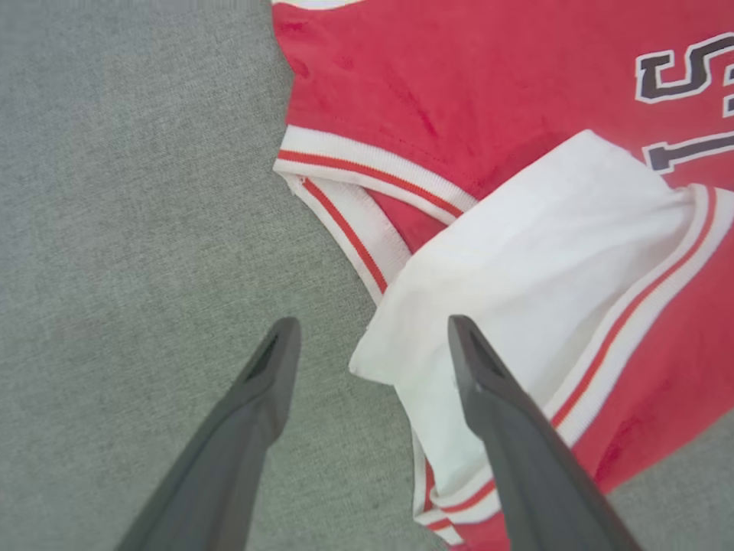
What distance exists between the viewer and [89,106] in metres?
0.201

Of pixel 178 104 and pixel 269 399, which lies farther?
pixel 178 104

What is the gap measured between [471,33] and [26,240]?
0.255 metres

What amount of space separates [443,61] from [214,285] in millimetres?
156

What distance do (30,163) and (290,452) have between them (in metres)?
0.207

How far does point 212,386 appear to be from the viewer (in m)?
0.179

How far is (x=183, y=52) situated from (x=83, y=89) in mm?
59

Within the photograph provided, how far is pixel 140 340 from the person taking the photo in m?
0.184

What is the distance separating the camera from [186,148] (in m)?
0.195

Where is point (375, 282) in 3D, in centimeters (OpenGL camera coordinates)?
(0.4, -0.3, -17.4)

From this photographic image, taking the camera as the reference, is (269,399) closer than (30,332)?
Yes

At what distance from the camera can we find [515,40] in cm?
18.4

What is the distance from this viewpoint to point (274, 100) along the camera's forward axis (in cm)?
19.5

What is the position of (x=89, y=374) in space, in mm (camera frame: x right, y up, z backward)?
(-135, -48, -185)

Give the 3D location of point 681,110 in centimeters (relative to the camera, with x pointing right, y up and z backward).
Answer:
(16.3, 8.5, -18.1)

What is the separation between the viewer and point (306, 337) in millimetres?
178

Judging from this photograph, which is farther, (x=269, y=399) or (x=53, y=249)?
(x=53, y=249)

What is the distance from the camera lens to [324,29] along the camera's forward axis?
180 mm

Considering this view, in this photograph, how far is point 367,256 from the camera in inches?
6.89

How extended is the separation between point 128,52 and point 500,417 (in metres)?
0.249
